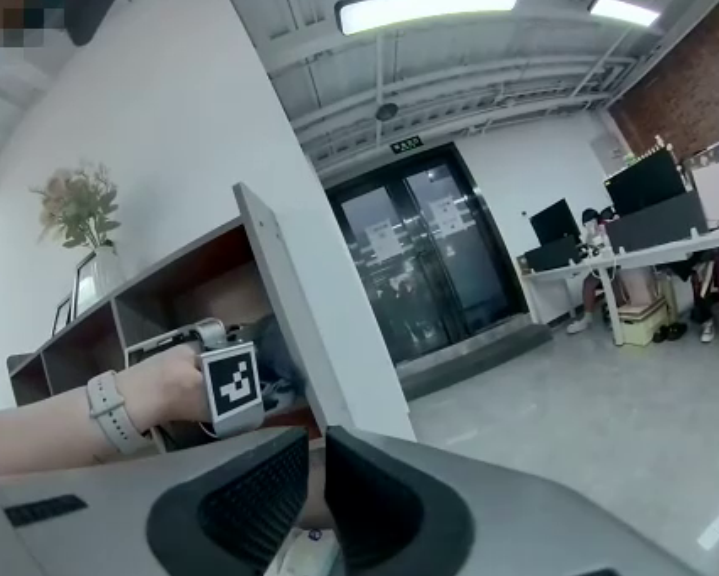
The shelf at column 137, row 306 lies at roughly 32 centimetres from the camera.
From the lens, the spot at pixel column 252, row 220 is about 28 centimetres away.
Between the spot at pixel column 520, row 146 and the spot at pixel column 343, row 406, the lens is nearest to the spot at pixel column 343, row 406.
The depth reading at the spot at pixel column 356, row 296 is 40 centimetres.
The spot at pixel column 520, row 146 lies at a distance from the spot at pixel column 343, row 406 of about 408 centimetres.
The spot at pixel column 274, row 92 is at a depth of 44 centimetres.
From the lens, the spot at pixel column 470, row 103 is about 269 centimetres away.
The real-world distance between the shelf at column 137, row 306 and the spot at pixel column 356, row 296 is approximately 36 centimetres.
